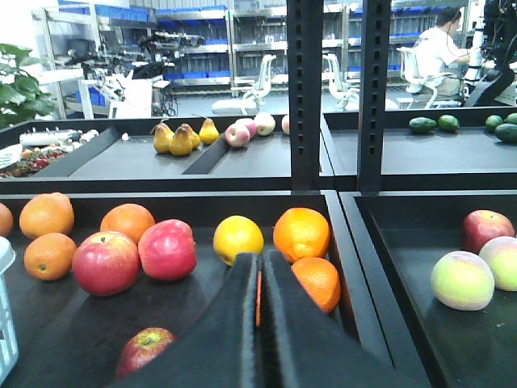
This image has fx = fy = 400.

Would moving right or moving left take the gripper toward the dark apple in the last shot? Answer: left
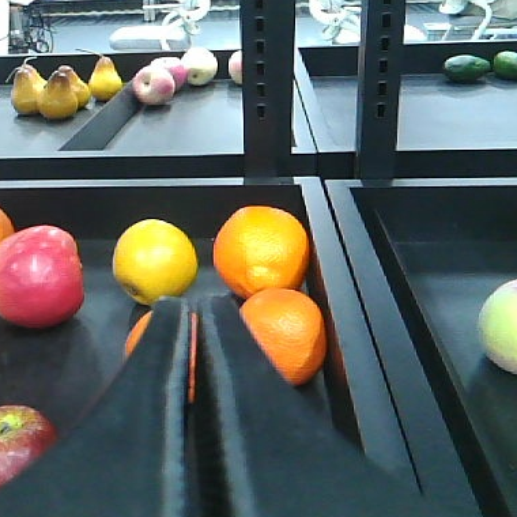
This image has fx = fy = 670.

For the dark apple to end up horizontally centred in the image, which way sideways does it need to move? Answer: right
